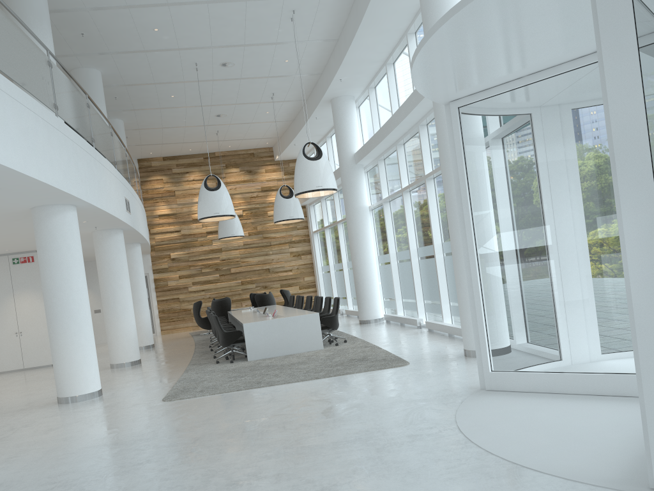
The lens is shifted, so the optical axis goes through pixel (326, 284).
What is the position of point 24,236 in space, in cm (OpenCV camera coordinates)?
(-644, -102, 1207)

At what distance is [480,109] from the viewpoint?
5.88 metres

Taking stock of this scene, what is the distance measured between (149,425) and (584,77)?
5.82 metres

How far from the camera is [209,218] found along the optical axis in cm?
1308

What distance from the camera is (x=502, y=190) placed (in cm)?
580

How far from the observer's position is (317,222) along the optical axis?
868 inches

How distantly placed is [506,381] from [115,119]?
1428 centimetres

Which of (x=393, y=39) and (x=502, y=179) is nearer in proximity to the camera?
(x=502, y=179)

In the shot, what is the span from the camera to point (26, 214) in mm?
9378

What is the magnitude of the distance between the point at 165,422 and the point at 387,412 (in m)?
2.65

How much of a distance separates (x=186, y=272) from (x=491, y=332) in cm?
1720

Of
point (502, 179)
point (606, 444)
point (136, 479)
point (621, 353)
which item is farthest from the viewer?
point (502, 179)

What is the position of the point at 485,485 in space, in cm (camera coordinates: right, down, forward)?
(101, 128, 363)

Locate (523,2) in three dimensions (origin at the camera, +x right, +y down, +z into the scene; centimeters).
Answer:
(134, -192, 385)

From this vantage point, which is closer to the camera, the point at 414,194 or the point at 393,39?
the point at 393,39

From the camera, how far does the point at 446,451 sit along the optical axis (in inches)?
172

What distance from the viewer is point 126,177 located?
1339 centimetres

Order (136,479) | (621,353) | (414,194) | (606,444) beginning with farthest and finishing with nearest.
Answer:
1. (414,194)
2. (621,353)
3. (136,479)
4. (606,444)

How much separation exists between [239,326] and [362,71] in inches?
322

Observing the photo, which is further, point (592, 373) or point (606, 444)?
point (592, 373)

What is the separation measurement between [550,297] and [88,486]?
14.9ft

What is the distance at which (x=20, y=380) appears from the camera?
42.1 feet

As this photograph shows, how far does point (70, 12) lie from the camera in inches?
398
